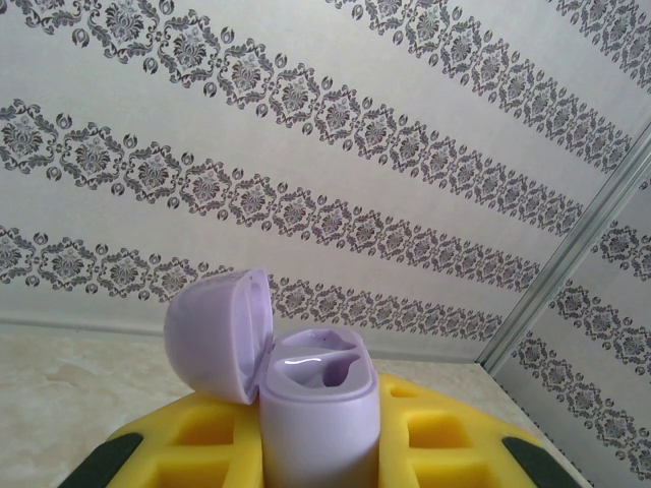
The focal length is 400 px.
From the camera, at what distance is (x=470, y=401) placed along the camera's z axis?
27.36 inches

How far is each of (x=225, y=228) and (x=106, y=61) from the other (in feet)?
0.710

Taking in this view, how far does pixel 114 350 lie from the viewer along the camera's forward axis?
46.6 cm

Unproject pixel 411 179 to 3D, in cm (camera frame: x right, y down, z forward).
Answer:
(13.3, -9.7, 57.3)

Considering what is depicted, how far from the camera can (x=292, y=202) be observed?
1.708 ft

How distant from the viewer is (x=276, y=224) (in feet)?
1.730

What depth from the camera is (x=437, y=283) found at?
2.324 feet

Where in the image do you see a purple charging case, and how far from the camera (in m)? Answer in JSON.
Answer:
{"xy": [317, 412], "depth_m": 0.060}

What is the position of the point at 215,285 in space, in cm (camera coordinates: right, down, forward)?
(-1.8, 0.7, 7.0)

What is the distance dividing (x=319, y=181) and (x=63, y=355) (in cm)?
35.6

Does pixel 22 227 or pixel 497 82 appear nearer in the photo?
pixel 22 227

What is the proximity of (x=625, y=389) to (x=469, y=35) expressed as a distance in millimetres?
633

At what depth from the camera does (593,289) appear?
2.440ft

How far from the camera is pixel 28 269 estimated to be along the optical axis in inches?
17.29

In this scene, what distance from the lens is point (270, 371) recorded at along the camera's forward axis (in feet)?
0.233

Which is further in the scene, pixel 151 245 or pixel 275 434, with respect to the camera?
pixel 151 245

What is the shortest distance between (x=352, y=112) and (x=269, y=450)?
1.542 feet
